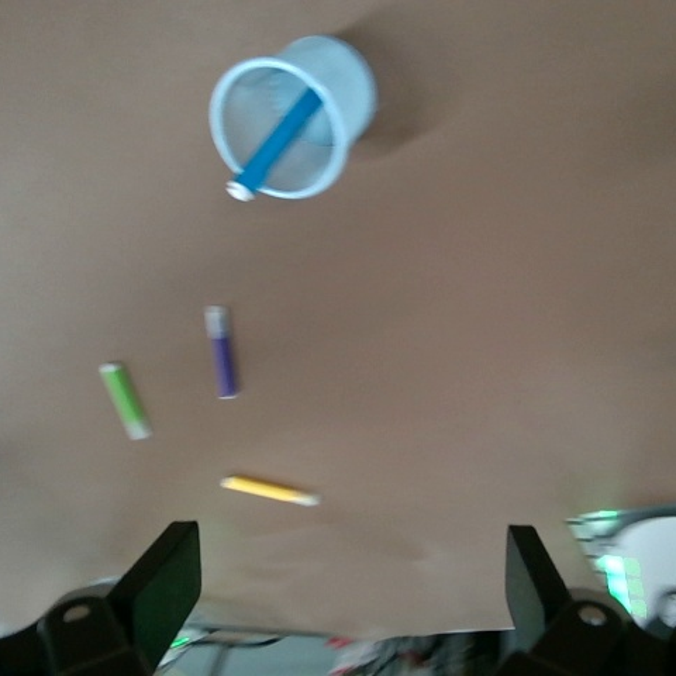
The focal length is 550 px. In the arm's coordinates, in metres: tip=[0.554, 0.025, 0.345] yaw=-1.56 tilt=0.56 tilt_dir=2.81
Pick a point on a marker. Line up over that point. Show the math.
Marker: pixel (280, 138)
Where the gripper would land: (465, 159)
Gap right in the picture ≈ -0.123 m
Gap up in the picture ≈ 0.032 m
Picture right, in the arm's axes = (cos(yaw), sin(yaw)) = (cos(-1.56), sin(-1.56)) = (0.011, -1.000)
Picture up, in the arm's axes = (-sin(yaw), cos(yaw)) = (1.000, 0.011)
Move = gap right × picture right + gap up × picture up = -0.123 × (0.011, -1.000) + 0.032 × (1.000, 0.011) = (0.031, 0.123) m
Target = tip + move = (0.554, 0.025) + (0.031, 0.123) = (0.585, 0.148) m
Length of the move = √(0.031² + 0.123²) = 0.127 m
Lined up before moving (within 0.02 m)? 0.127 ≥ 0.02, so no
